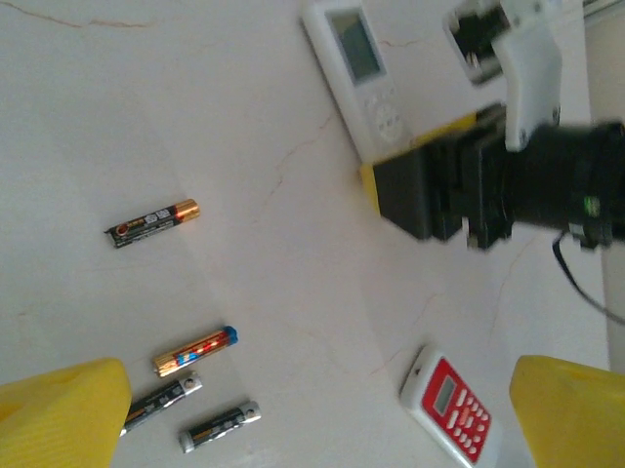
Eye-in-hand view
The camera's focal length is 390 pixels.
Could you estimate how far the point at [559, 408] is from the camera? 7.6 centimetres
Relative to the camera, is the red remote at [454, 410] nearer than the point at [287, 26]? no
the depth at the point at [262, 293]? 22.4 centimetres
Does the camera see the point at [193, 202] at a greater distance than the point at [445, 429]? no
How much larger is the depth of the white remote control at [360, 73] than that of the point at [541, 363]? 18.7 centimetres
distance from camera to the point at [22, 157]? 16.1 centimetres
